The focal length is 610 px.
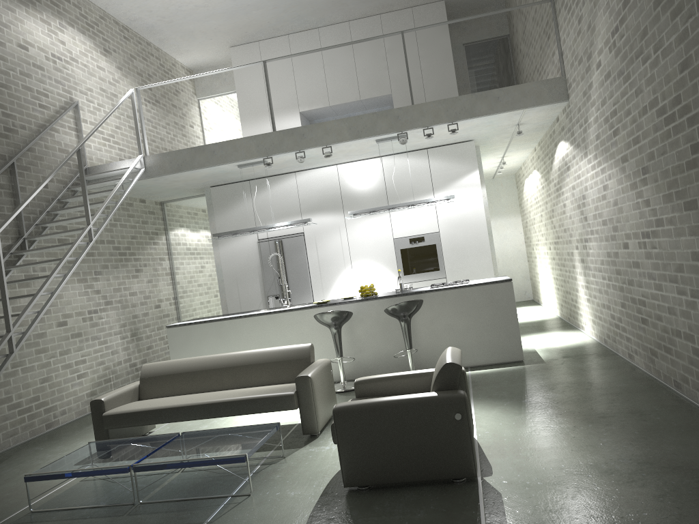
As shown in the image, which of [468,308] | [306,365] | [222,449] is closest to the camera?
[222,449]

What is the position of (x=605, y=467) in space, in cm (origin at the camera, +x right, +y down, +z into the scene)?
(151, 121, 356)

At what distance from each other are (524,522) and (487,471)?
0.76 m

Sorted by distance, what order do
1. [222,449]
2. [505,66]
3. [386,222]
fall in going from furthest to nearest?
[505,66] > [386,222] > [222,449]

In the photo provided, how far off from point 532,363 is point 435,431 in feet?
11.9

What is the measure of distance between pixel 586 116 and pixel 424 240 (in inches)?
125

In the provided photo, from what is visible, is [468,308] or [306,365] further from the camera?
[468,308]

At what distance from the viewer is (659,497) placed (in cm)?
307

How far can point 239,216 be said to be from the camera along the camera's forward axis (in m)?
9.64

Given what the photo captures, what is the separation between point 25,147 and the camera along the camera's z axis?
7.26m

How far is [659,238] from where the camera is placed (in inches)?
189

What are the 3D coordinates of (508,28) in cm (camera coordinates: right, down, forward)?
(307, -450, 1166)

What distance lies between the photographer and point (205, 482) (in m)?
4.35

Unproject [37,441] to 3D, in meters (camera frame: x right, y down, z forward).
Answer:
(-3.38, 1.95, 6.57)

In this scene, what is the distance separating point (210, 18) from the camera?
413 inches

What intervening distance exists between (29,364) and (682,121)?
6842mm

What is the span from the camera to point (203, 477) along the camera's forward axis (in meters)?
4.49

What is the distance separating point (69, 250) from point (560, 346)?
5.94 meters

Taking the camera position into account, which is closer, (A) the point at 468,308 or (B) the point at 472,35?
(A) the point at 468,308

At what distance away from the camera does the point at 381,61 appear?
37.2 feet

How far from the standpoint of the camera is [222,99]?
42.0 feet

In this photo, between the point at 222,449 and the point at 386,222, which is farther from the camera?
the point at 386,222

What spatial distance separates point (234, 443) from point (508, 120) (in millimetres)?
5660
